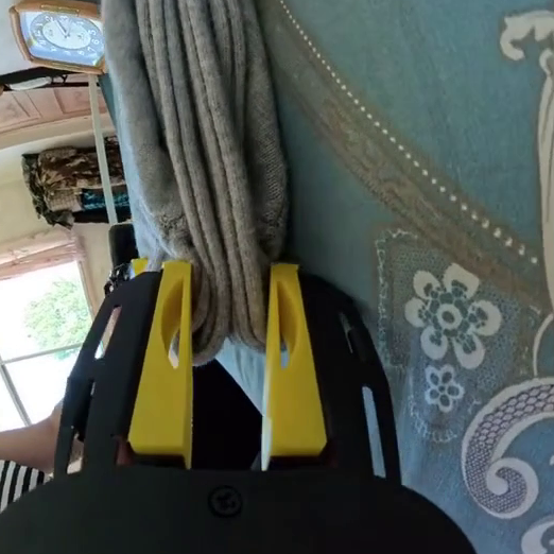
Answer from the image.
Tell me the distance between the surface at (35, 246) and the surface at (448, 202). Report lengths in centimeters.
About 339.6 cm.
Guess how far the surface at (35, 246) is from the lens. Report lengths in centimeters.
About 237.1 cm.
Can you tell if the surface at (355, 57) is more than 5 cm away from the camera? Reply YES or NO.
YES.
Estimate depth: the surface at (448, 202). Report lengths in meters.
About 0.096 m.
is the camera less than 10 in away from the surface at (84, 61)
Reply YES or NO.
NO.
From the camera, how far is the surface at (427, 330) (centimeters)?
About 11.3 cm.
